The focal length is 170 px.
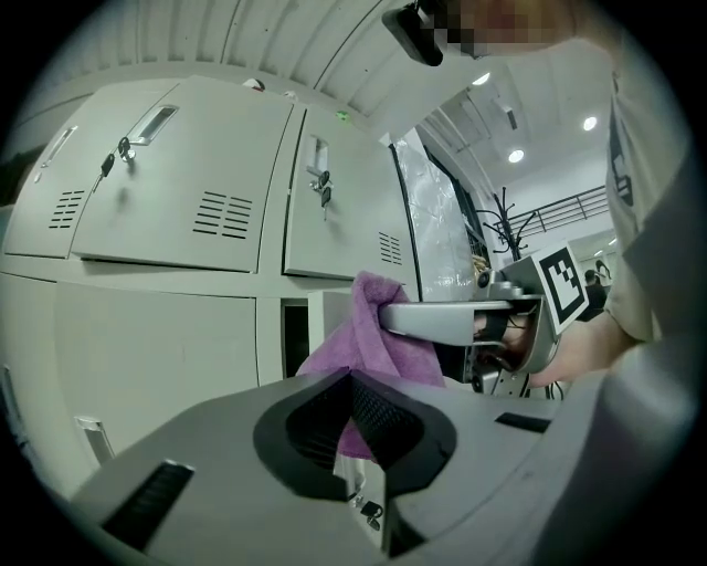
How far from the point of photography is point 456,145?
114.57 inches

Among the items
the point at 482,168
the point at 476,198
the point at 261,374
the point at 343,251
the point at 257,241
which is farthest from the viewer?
the point at 476,198

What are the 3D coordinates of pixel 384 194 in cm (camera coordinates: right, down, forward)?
(7.1, -20.8, 35.7)

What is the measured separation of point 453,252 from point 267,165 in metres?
0.556

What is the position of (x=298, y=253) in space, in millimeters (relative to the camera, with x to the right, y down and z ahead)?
(-69, -38, 202)

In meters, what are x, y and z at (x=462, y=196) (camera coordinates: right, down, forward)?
(2.806, -2.273, 3.600)

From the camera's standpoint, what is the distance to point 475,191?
399.8cm

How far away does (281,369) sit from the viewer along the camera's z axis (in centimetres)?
18.4

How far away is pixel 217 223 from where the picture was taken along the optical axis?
162mm

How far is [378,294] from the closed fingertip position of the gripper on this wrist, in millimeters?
53

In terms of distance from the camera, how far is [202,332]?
5.55 inches

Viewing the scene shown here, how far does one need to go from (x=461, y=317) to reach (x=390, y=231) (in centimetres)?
26.9

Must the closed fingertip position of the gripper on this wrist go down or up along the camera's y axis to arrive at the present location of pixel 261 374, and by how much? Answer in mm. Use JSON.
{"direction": "down", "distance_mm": 55}

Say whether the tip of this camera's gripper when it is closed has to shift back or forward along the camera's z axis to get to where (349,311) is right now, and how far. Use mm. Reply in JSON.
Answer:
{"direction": "forward", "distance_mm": 60}

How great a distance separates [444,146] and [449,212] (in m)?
4.089

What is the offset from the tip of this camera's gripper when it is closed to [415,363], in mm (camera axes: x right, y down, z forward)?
(43, 12, 15)

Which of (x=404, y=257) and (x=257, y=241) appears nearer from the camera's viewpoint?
(x=257, y=241)

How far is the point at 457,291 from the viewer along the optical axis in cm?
47.5

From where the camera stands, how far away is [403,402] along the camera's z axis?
64mm

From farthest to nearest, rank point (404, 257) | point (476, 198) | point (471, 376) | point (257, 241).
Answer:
point (476, 198), point (404, 257), point (257, 241), point (471, 376)

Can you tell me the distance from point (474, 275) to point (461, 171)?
4.626 metres

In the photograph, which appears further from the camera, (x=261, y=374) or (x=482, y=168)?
(x=482, y=168)

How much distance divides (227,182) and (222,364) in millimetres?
228

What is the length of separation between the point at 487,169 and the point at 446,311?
582.0cm

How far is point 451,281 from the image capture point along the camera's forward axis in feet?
1.495

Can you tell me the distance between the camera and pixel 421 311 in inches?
4.73

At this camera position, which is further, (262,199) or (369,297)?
(262,199)
